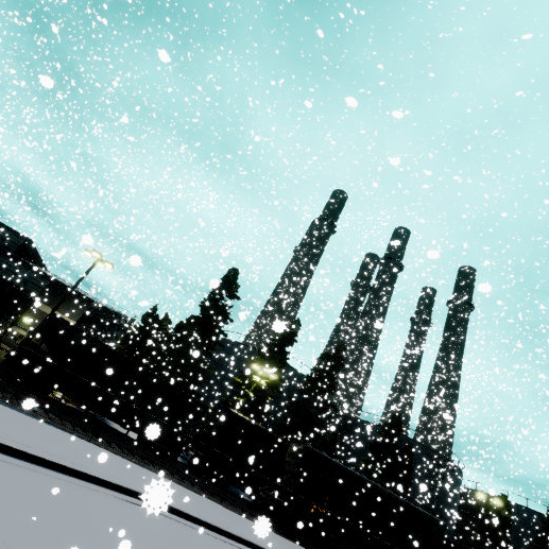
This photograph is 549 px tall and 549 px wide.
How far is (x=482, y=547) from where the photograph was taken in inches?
1209

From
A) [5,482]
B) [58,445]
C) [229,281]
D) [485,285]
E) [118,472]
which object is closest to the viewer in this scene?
[485,285]

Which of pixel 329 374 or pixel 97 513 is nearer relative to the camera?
pixel 97 513

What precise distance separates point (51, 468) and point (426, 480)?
42988 millimetres

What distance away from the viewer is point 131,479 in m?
12.2

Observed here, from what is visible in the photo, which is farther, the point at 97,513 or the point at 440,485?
the point at 440,485

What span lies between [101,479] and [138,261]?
29.3 feet

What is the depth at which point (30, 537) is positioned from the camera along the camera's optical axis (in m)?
5.40

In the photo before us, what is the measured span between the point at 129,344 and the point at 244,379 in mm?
11043

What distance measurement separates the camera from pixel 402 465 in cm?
3604

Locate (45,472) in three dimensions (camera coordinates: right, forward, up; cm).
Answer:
(-588, 864, -509)

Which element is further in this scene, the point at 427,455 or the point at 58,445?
the point at 427,455

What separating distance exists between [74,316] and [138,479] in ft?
65.4

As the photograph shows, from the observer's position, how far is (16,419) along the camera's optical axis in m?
11.4

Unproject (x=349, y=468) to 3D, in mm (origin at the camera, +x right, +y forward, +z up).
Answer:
(5027, 22782, -13046)

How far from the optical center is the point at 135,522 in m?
8.87

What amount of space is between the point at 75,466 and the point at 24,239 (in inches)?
1218

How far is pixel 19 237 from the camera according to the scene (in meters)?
32.7

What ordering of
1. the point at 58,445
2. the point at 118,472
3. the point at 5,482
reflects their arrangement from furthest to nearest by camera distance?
the point at 118,472 → the point at 58,445 → the point at 5,482

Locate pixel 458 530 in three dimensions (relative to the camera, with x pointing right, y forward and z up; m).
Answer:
(25.93, 48.43, -36.30)

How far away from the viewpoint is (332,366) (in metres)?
35.7

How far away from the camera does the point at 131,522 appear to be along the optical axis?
868 cm

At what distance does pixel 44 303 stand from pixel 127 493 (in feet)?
76.4
